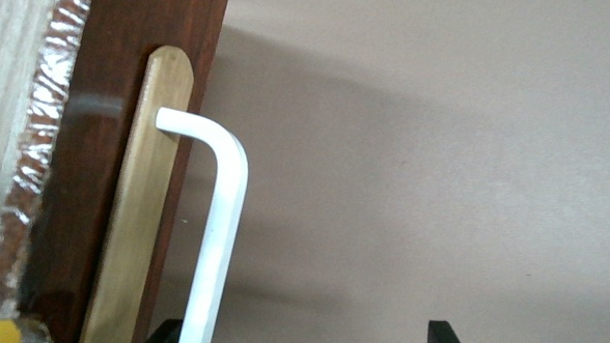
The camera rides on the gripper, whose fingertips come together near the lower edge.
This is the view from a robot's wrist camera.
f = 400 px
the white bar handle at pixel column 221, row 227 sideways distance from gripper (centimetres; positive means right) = -2.6
